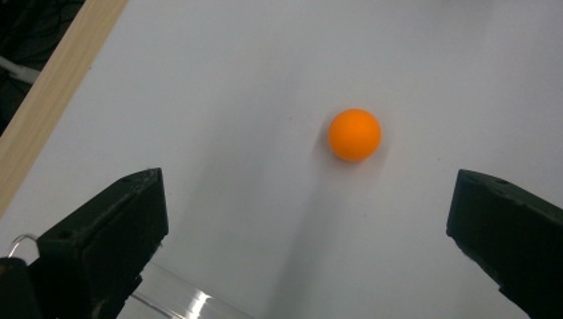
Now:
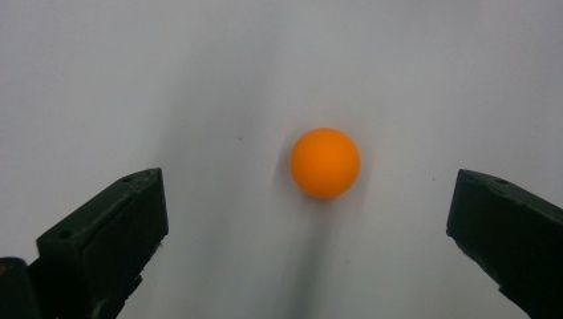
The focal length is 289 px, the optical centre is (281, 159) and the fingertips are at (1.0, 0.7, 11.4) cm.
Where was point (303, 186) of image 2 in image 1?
[335, 150]
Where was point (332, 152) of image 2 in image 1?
[360, 125]
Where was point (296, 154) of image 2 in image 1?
[333, 127]
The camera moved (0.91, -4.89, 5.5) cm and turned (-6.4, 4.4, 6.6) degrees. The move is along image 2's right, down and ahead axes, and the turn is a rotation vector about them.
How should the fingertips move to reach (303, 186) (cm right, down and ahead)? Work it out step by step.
In image 1: (335, 150)
Lens distortion: small
Corrected for the turn = (335, 150) rotated by (6.4, -4.4, -6.6) degrees = (310, 113)
Parallax in y = 113 - 186 = -73 px
Pixels from centre = 113 - 159 = -46 px
Depth = (focal length · move down - pixels from centre · move ahead) / parallax = (289 · (-4.89) - (-46) · 5.5) / (-73) = (-1413.21 - (-253)) / (-73) = -1160.21 / (-73) = 15.9 cm
Right of the camera = (x - centre x) · depth / focal length = (303 - 281) · 15.9 / 289 = 1.2 cm
Down from the camera = (y - centre y) · depth / focal length = (186 - 159) · 15.9 / 289 = 1.5 cm
From the fingertips = (right, down, depth) - fingertips = (1.2, 1.5, 15.9) - (1.0, 0.7, 11.4) = (0.2, 0.8, 4.5) cm
Would the fingertips close on that exact spot? no
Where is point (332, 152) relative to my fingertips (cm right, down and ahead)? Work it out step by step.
In image 1: (360, 125)
Lens distortion: small
Corrected for the turn = (360, 125) rotated by (6.4, -4.4, -6.6) degrees = (332, 85)
Parallax in y = 85 - 152 = -67 px
Pixels from centre = 85 - 159 = -74 px
Depth = (focal length · move down - pixels from centre · move ahead) / parallax = (289 · (-4.89) - (-74) · 5.5) / (-67) = (-1413.21 - (-407)) / (-67) = -1006.21 / (-67) = 15.0 cm
Right of the camera = (x - centre x) · depth / focal length = (332 - 281) · 15.0 / 289 = 2.6 cm
Down from the camera = (y - centre y) · depth / focal length = (152 - 159) · 15.0 / 289 = -0.4 cm
From the fingertips = (right, down, depth) - fingertips = (2.6, -0.4, 15.0) - (1.0, 0.7, 11.4) = (1.6, -1.1, 3.6) cm
Would the fingertips close on that exact spot? no
